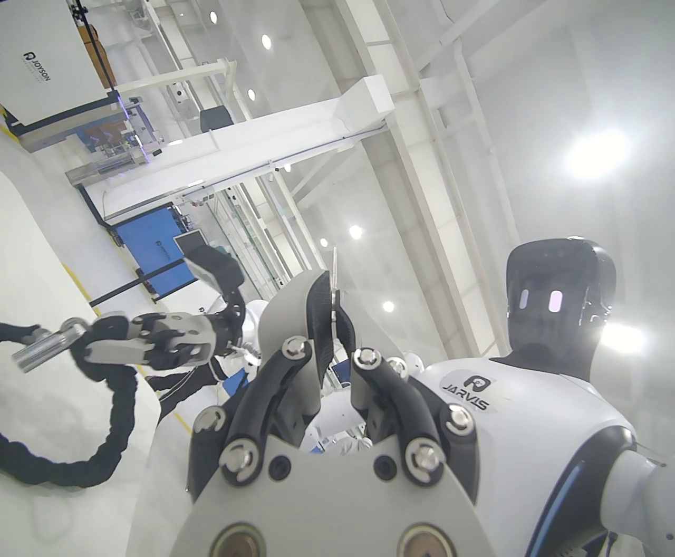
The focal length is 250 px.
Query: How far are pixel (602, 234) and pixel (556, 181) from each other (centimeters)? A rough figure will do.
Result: The 3D distance between pixel (602, 234) and pixel (556, 181) comes to 97 centimeters.
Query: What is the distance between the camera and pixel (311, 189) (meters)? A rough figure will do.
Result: The distance from the camera to pixel (311, 189) is 5.61 meters.
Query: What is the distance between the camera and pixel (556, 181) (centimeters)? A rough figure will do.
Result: The distance from the camera to pixel (556, 181) is 336 centimeters.
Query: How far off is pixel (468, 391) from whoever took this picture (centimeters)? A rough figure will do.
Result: The estimated depth of pixel (468, 391) from the camera is 35 centimeters.
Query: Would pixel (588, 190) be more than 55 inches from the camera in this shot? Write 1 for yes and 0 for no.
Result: 1
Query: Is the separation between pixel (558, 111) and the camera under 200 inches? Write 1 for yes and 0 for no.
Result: 1
